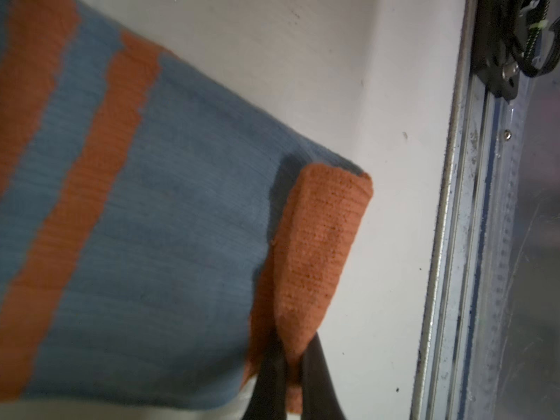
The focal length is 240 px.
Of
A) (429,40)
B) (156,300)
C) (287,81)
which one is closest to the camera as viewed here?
(156,300)

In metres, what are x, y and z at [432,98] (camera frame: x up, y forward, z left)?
(0.072, 0.154, -0.105)

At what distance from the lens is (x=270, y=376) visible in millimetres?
69

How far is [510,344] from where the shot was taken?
22.7 centimetres

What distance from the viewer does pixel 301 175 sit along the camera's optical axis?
8.5 cm

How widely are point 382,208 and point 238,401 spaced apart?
112 millimetres

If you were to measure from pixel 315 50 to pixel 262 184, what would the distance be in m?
0.066

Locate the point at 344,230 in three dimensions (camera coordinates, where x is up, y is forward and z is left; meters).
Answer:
(-0.007, 0.084, -0.024)

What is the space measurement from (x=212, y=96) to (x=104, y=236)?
50 millimetres

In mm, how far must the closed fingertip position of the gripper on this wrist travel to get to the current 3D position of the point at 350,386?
61

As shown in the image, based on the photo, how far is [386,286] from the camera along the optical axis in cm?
13.7

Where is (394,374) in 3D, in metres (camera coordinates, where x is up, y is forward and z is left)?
(-0.097, 0.144, -0.073)

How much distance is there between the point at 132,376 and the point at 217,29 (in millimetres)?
108

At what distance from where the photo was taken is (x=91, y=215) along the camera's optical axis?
6.4 cm

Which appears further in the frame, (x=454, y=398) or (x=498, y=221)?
(x=498, y=221)

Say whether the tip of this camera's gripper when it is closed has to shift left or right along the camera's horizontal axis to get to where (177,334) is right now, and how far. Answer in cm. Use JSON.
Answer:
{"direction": "left", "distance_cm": 3.7}

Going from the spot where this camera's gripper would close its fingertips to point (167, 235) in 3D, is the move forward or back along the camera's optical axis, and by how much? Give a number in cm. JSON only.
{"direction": "back", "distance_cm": 2.2}

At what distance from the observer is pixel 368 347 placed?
131 millimetres

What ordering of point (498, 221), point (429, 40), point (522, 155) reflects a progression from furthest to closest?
point (522, 155)
point (498, 221)
point (429, 40)

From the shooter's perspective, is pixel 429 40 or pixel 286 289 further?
pixel 429 40

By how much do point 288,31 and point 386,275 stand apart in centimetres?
12.9

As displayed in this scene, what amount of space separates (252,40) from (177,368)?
111mm

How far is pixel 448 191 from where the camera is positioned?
0.544 feet

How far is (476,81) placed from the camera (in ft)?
0.596

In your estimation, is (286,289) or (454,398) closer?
(286,289)

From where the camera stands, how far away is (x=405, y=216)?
0.144 m

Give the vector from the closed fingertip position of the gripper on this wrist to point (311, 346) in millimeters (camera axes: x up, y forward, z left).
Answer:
(7, -14, -6)
